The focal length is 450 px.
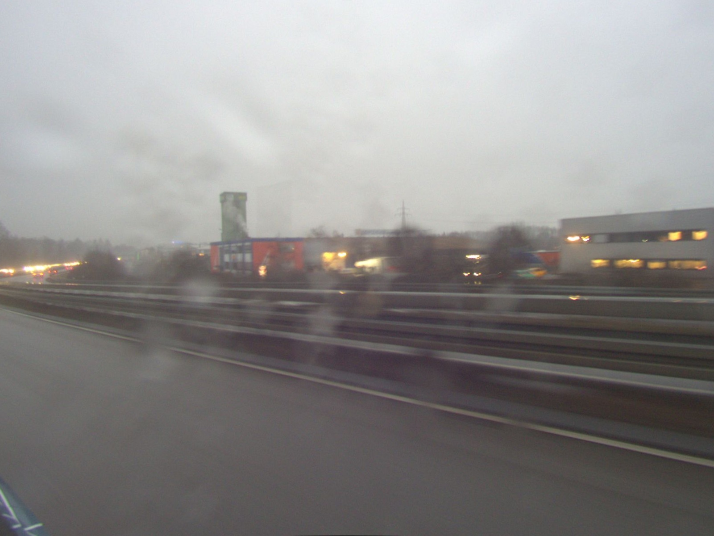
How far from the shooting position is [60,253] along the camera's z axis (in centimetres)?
339

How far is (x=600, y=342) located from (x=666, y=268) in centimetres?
2226

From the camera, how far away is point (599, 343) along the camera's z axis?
4.80m

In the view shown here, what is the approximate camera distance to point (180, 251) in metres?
47.9

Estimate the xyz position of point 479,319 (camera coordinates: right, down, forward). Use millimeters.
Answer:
(1697, 691, 6211)

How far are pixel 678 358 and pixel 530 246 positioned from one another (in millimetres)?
43105

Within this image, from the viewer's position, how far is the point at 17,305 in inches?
881

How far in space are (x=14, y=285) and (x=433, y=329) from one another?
26.5 m

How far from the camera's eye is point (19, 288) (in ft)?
77.6

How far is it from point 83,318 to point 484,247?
125 feet

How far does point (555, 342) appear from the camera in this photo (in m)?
5.10

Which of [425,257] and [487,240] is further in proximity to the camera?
[487,240]

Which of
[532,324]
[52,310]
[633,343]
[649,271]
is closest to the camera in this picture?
[633,343]

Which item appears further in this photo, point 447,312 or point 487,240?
point 487,240

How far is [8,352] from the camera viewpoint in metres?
8.94

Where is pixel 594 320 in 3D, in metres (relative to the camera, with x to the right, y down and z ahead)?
(2.70, 0.59, 5.12)

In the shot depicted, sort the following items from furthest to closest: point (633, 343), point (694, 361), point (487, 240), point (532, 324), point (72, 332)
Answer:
point (487, 240)
point (72, 332)
point (532, 324)
point (633, 343)
point (694, 361)

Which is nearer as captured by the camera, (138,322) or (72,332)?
(72,332)

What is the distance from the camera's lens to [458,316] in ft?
20.8

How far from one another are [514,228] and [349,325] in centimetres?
4139

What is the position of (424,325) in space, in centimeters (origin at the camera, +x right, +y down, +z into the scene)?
(101, 83, 666)

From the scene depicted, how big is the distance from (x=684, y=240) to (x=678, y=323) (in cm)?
6815

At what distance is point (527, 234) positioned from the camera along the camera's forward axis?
4498 centimetres
